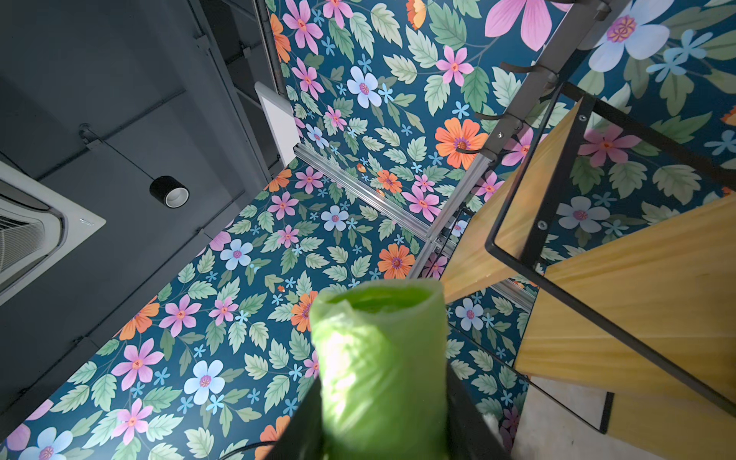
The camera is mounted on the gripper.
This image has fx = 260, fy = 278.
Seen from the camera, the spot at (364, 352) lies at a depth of 65 millimetres.
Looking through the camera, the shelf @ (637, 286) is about 296 millimetres away.
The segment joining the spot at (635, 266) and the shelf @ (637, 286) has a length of 30 millimetres.
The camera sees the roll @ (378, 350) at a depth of 64 millimetres.
